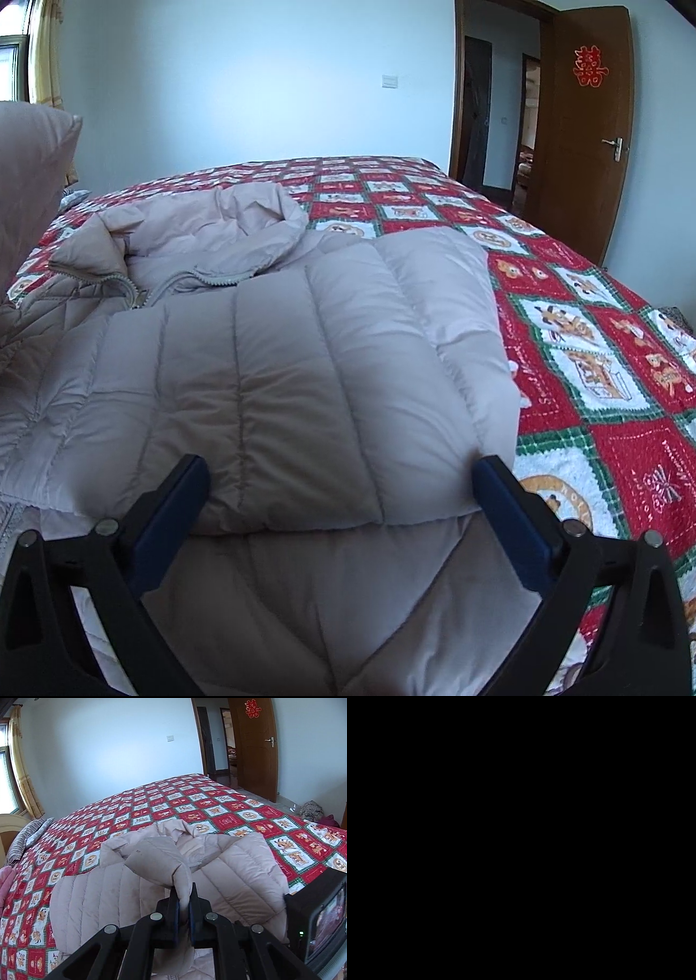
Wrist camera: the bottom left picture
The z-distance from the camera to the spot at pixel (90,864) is 0.43m.
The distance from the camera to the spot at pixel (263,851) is 0.26m.
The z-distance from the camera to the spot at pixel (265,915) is 0.18m.
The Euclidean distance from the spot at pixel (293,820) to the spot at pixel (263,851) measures 0.31m.
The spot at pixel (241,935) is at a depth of 0.06m.
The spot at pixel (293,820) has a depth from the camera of 0.41m.
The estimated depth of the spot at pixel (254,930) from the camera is 0.05m.
